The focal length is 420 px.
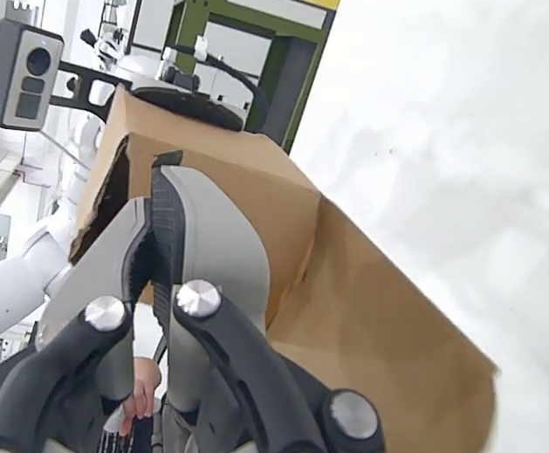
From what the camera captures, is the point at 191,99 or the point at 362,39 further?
the point at 362,39

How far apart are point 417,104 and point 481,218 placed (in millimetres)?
135

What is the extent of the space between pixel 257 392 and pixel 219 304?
0.069 feet

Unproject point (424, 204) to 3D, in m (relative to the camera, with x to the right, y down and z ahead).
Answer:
(0.130, -0.020, 0.407)

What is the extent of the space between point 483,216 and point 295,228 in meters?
0.231

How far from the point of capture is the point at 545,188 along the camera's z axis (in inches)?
12.27

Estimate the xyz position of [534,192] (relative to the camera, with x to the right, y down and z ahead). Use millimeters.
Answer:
(173, -24, 319)

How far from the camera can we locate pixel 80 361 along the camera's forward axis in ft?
0.235

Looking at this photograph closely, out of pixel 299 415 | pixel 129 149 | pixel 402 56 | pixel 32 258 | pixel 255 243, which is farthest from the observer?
pixel 32 258

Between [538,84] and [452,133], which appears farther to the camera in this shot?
[452,133]

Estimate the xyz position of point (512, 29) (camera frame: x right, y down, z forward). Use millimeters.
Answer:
(181, -150, 344)

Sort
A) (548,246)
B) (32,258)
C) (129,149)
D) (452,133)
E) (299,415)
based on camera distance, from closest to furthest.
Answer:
(299,415) < (129,149) < (548,246) < (452,133) < (32,258)

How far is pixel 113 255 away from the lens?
98 millimetres

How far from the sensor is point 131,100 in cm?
18.0

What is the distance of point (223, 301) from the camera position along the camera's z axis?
0.090 metres

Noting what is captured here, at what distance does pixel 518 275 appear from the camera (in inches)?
12.71

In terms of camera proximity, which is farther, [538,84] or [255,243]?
[538,84]

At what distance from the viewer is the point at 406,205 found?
0.427m

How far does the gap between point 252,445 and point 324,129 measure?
53.7 cm

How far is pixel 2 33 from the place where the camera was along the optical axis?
21.8 centimetres

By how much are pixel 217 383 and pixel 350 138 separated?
46.6 cm

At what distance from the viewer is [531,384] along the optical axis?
11.96 inches

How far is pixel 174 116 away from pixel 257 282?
0.113 metres
